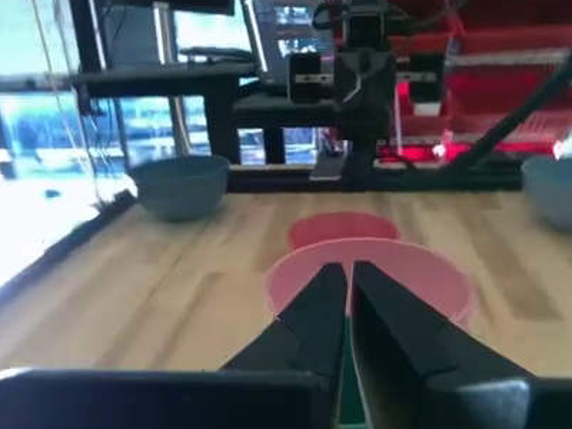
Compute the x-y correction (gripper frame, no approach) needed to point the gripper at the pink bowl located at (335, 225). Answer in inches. It's 1.2 inches to the right and 6.0 inches down in the gripper's frame.
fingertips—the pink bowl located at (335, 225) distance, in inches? 17.4 inches away.
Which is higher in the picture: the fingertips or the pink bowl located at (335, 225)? The pink bowl located at (335, 225) is higher in the picture.
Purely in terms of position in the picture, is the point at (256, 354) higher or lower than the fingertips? The point at (256, 354) is lower in the picture.
